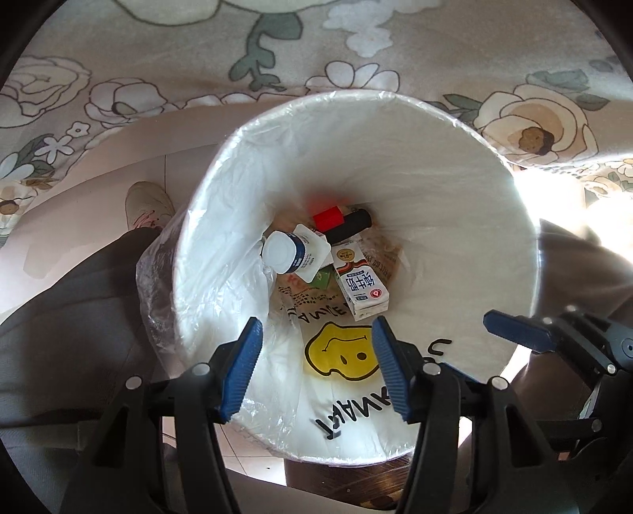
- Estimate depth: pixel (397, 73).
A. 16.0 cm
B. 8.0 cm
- B
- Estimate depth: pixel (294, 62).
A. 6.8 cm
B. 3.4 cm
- A
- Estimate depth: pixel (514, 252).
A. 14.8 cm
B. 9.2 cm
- A
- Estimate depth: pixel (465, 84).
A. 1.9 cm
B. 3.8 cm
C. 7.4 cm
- C
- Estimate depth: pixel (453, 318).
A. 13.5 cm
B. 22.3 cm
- B
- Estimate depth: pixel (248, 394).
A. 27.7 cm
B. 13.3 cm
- B
